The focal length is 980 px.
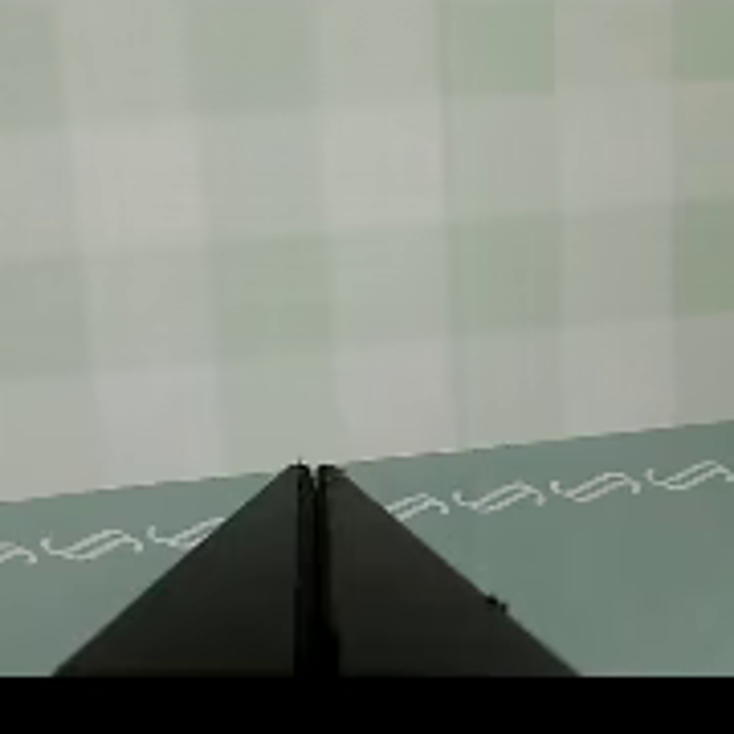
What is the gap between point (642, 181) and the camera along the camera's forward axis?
328mm

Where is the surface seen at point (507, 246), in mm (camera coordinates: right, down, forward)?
(46, -40, 326)

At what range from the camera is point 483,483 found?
1.115 ft

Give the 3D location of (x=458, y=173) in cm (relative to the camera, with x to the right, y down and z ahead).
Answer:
(3.0, -6.3, 31.8)

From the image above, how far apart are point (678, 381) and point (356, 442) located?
0.114 meters

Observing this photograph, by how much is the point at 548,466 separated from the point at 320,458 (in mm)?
80

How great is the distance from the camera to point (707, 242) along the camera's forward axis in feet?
1.103

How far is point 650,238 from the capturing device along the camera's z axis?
0.333 m

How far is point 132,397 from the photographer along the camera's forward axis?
0.316 meters

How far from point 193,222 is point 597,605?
7.70 inches

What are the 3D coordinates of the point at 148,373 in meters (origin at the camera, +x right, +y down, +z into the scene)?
(-0.071, 0.002, 0.315)

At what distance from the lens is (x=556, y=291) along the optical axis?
331 millimetres

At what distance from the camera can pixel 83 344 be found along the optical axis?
310 millimetres

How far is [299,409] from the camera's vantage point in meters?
0.325

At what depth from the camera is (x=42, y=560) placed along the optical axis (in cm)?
32.1

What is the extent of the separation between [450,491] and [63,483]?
0.130 m

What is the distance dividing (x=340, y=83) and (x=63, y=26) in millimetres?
86

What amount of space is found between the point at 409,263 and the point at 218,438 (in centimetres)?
8.6
